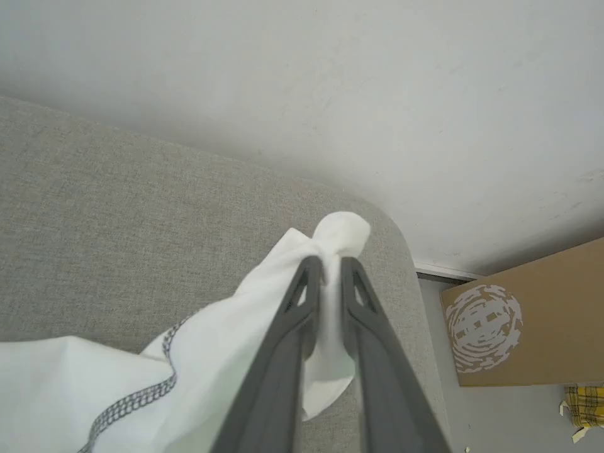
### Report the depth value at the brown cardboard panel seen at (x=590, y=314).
20.1 in

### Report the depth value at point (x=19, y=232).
7.5 in

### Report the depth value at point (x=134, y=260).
8.3 in

